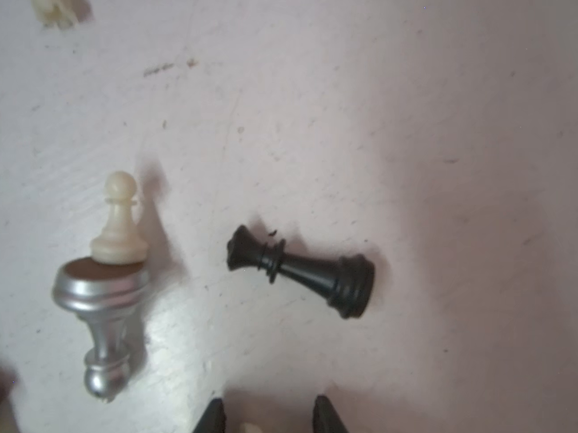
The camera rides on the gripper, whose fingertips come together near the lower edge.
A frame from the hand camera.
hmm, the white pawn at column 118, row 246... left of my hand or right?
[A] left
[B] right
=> A
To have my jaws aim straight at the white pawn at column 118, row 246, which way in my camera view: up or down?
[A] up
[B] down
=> A
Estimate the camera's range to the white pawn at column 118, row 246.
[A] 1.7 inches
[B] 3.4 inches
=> B
